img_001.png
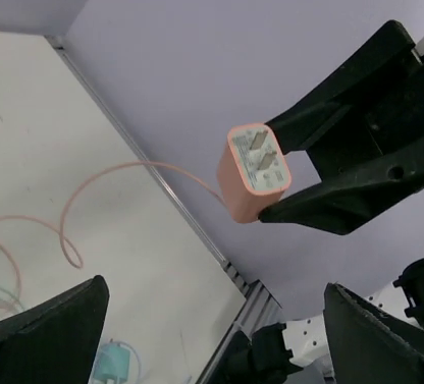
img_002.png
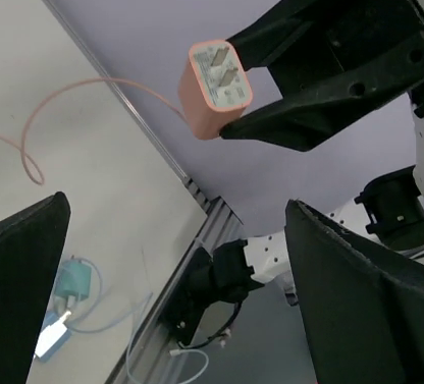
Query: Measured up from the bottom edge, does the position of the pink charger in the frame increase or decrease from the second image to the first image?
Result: decrease
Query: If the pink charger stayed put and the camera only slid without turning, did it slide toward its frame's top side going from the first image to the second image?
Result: no
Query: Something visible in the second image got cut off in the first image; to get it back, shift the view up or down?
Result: down
